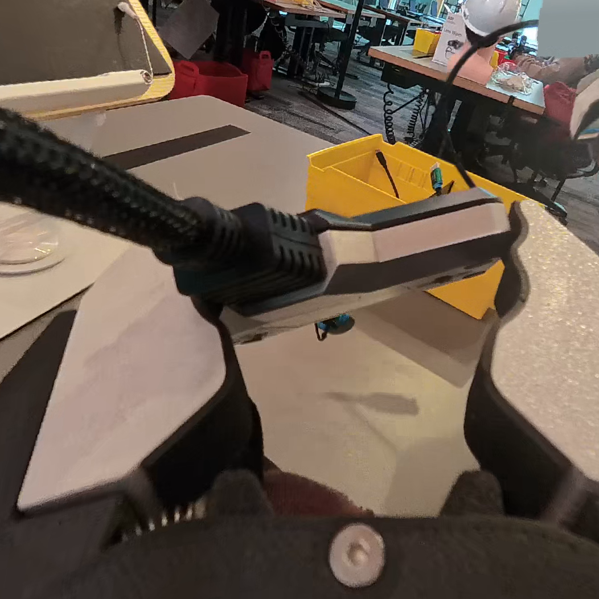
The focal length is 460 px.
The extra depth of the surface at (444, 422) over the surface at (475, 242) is 11.9 inches.
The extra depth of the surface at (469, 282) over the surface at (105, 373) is 16.8 inches.
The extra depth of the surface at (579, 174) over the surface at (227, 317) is 92.7 inches.
